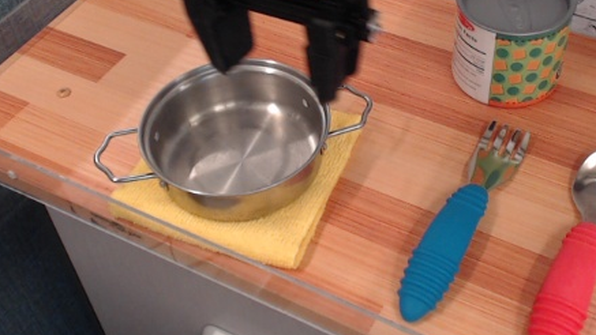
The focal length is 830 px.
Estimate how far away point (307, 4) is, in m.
0.346
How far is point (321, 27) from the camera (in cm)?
33.6
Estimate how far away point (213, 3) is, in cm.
36.9
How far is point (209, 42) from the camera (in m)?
0.379
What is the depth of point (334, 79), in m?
0.357
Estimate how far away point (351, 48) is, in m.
0.371
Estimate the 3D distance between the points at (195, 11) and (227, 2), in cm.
1.4
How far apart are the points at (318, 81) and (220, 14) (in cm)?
6.0
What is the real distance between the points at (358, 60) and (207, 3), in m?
0.071
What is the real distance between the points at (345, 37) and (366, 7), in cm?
1.7
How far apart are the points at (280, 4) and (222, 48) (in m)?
0.047
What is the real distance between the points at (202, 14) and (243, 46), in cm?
3.9
